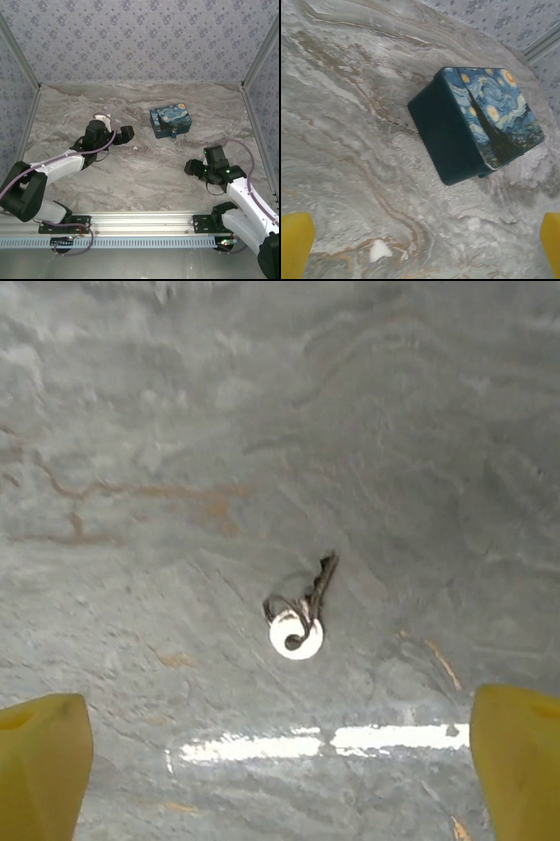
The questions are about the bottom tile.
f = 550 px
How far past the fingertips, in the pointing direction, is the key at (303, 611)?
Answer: 5 centimeters
